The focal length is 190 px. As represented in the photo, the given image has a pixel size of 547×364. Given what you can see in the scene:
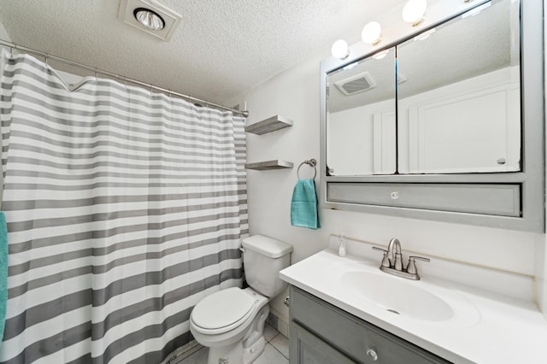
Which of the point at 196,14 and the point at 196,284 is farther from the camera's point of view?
the point at 196,284

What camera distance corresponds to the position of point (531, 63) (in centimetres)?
63

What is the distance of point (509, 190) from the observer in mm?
659

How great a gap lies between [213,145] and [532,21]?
1.73 m

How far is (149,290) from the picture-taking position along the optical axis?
4.15ft

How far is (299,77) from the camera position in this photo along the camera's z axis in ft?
4.69

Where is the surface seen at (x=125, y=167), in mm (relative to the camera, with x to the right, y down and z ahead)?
(-946, -90, 1200)

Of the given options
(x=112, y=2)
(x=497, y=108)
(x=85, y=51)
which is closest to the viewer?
(x=497, y=108)

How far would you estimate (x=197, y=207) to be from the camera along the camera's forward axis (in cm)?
151

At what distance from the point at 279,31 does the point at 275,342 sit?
2.19 m

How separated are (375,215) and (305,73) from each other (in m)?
1.10

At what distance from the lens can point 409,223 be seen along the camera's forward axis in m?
0.95

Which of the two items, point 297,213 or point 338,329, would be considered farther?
point 297,213

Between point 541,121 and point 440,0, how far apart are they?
65 centimetres

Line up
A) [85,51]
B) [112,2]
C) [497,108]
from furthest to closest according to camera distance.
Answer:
[85,51], [112,2], [497,108]

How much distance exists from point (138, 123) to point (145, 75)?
0.64 meters

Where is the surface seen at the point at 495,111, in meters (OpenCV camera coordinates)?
(0.84, -0.27, 0.71)

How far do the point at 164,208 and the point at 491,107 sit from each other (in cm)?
178

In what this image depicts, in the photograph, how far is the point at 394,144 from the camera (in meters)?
0.95

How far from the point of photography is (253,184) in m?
1.81

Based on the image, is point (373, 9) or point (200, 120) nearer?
point (373, 9)

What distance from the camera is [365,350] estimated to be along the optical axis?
68cm

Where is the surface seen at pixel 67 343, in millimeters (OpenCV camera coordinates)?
(-1104, 862, 1006)
